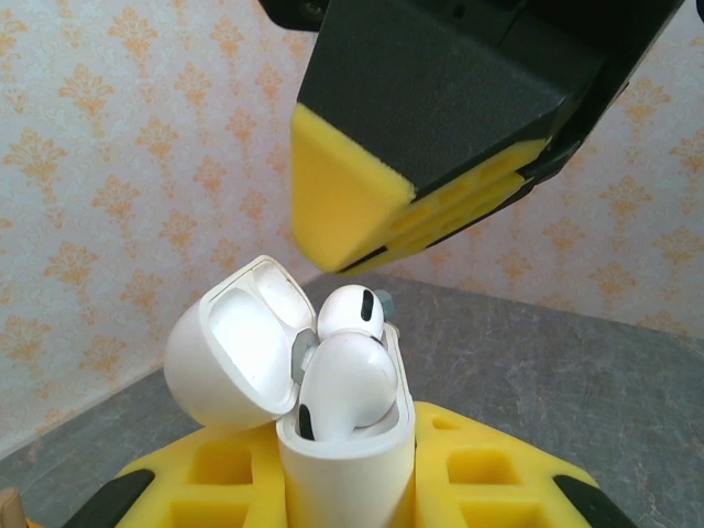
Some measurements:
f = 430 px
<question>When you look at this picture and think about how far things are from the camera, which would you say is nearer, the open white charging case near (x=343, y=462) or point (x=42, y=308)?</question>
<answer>Closer: the open white charging case near (x=343, y=462)</answer>
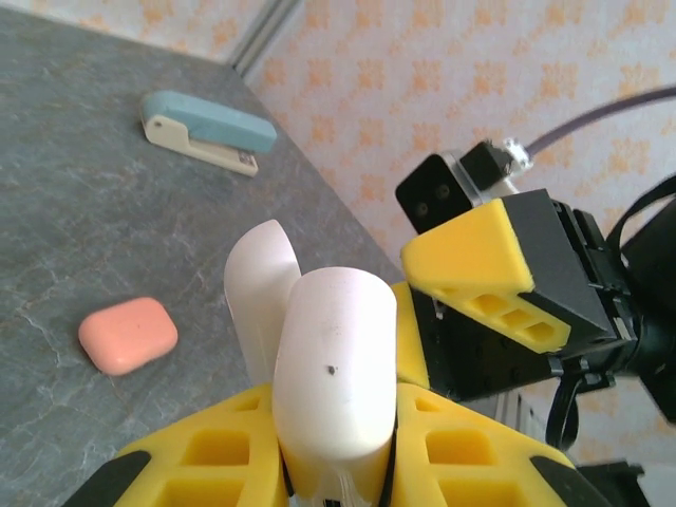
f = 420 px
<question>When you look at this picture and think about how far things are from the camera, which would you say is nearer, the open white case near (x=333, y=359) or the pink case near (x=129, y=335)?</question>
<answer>Closer: the open white case</answer>
